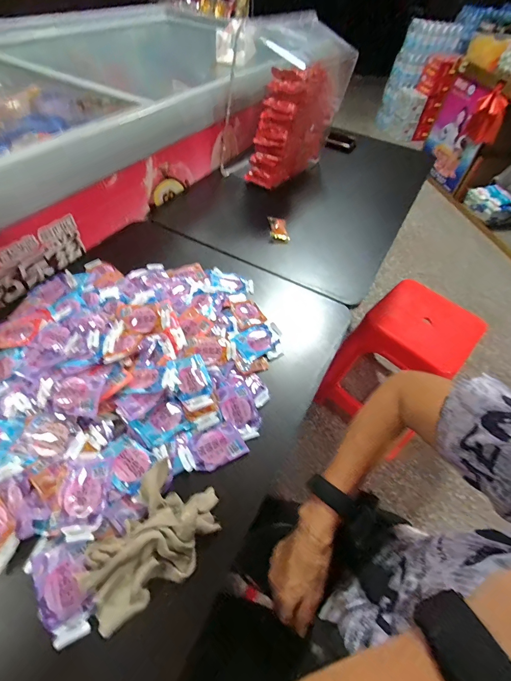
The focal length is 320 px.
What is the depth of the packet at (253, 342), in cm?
49.2
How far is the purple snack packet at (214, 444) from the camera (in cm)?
39.3
